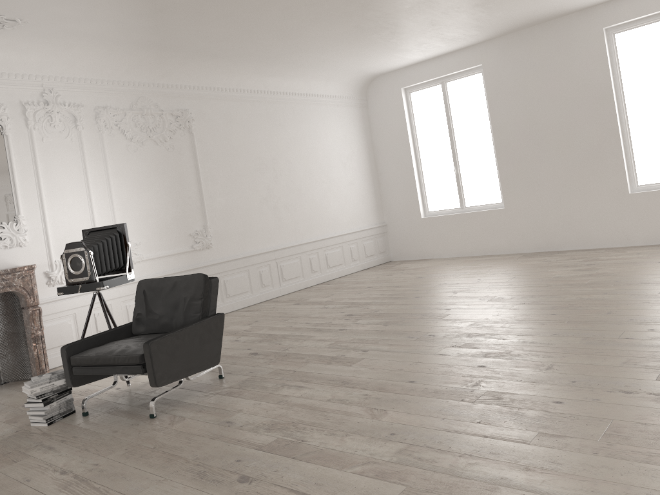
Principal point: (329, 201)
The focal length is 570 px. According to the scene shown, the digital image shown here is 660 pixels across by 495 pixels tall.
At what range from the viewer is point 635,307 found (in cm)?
532

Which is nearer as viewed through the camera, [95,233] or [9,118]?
[95,233]

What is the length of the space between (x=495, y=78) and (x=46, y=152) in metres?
7.31

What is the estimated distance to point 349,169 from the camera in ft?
36.9

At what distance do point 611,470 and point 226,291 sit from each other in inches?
262

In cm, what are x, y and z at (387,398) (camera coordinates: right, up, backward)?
(40, -136, -395)

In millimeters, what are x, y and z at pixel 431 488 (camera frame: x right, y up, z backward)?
(477, -1349, -2679)

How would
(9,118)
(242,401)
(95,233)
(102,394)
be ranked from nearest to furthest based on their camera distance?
(242,401), (102,394), (95,233), (9,118)

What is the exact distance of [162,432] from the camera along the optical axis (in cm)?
397

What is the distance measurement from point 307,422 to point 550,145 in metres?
7.43

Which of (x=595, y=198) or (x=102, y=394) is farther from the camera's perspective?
(x=595, y=198)

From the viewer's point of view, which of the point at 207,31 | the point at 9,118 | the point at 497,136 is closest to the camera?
the point at 9,118

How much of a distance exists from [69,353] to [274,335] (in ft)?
7.96

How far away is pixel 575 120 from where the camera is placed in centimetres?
931

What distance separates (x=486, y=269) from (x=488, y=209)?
2031 millimetres

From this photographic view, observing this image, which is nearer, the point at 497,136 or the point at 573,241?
the point at 573,241

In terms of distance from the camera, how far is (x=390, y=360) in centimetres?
484

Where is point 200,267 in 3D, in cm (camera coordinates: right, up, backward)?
(-188, -96, -829)

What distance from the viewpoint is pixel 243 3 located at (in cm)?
654

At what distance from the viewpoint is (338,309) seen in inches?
295

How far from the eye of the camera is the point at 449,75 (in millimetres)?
10795

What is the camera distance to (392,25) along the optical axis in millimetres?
8305

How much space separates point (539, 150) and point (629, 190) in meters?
1.53
